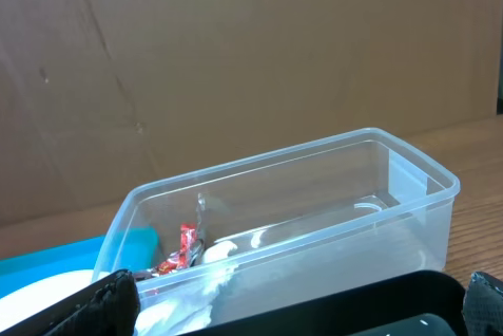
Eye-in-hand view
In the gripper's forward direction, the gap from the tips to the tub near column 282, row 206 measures 319 mm.
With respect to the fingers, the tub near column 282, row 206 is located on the left.
